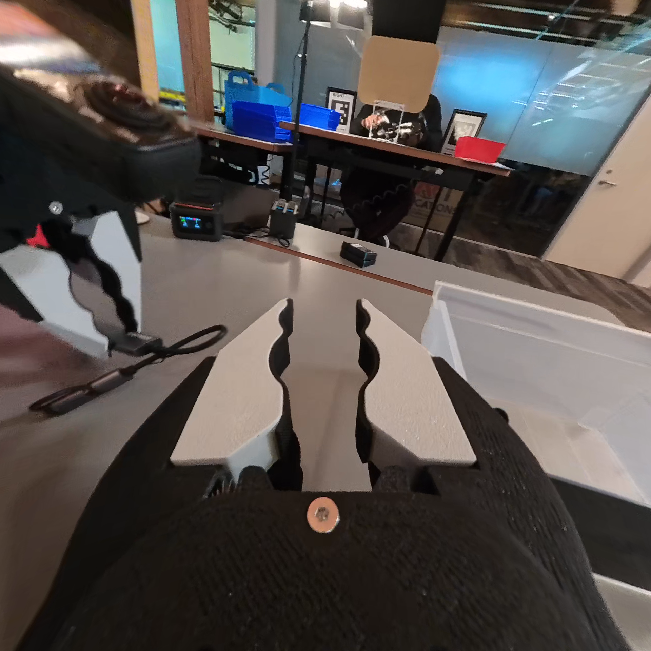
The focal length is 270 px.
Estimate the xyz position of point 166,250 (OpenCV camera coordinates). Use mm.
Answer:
(-240, -113, 414)

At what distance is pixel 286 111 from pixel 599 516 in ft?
6.989

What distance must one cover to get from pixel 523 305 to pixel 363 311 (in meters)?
0.180

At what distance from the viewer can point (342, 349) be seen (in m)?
0.299

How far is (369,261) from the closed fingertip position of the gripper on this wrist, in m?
0.366

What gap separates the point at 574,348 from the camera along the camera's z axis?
0.777 ft

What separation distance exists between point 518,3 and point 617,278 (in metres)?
3.057

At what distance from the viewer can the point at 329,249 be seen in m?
0.532

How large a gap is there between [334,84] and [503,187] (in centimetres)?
227.6

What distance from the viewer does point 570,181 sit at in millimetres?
2986

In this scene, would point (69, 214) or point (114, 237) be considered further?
point (114, 237)

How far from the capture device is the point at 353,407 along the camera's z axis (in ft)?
0.782

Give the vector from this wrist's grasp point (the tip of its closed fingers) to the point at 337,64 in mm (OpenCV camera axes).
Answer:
(133, -2860, 2855)

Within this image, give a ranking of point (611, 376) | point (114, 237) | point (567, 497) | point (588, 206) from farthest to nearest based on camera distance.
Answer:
1. point (588, 206)
2. point (611, 376)
3. point (114, 237)
4. point (567, 497)

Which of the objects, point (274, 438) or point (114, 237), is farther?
point (114, 237)

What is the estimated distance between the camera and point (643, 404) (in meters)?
0.235

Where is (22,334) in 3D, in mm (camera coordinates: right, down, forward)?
(-267, 8, 241)

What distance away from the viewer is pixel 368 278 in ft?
1.497

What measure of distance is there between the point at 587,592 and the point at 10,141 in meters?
0.233

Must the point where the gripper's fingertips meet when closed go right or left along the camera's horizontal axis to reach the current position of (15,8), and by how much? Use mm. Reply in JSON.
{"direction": "left", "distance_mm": 110}

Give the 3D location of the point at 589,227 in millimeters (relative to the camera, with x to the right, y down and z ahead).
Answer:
(2997, -1111, 3101)

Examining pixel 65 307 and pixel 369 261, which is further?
pixel 369 261

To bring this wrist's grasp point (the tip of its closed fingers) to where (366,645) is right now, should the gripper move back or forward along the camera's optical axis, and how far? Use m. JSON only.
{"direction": "back", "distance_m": 0.116}

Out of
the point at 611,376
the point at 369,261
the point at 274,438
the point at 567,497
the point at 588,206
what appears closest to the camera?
the point at 274,438

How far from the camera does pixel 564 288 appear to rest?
269.2cm

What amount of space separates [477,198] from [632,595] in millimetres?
3996

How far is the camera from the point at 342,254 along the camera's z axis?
507 mm
